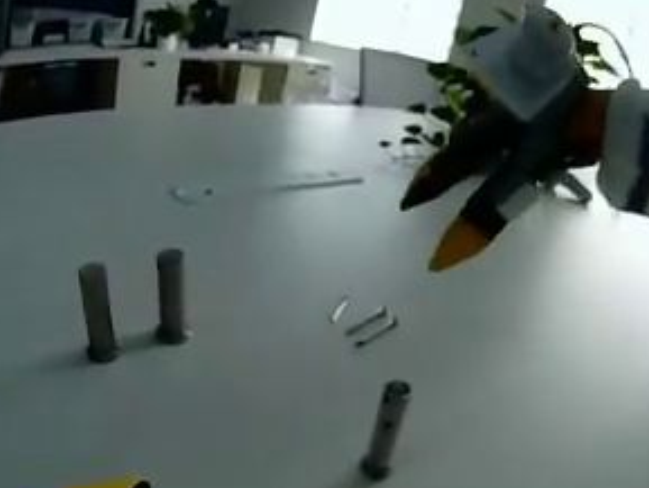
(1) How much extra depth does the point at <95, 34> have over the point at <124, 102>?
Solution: 153 centimeters.
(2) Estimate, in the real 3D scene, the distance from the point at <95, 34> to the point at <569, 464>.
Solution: 524 centimeters.
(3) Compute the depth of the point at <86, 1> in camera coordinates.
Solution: 404 centimeters.
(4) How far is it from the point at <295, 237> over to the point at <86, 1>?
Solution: 499 centimeters.
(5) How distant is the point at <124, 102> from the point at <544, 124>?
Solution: 286 centimeters.
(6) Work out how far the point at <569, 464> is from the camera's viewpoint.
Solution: 26 centimeters.
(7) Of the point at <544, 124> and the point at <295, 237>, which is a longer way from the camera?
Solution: The point at <295, 237>.
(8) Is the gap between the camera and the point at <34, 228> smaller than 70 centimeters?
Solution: Yes.
